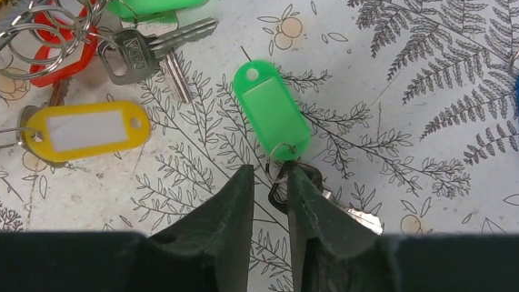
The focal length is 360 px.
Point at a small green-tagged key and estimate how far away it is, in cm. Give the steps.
Position in the image: (281, 127)
Edges: (245, 65), (297, 157)
Size in the image = √((297 − 245)² + (157 − 65)²) = 106 px
True size ≈ 4.9 cm
Depth = focal length × true size ÷ size in the image = 360 × 4.9 ÷ 106 = 16.6 cm
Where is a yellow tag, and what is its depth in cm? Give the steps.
Position in the image: (79, 131)
Edges: (27, 136), (149, 126)
Size in the image = √((149 − 27)² + (136 − 126)²) = 122 px
True size ≈ 4.8 cm
Depth = focal length × true size ÷ size in the image = 360 × 4.8 ÷ 122 = 14.2 cm
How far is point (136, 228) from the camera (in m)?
0.162
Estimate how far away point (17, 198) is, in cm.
16.4
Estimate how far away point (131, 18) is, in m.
0.159
